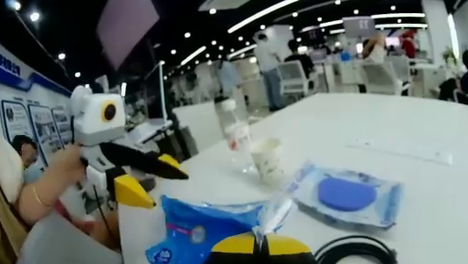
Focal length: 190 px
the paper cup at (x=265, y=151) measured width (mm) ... 50
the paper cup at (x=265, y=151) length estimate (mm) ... 93
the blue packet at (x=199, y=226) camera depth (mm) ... 150
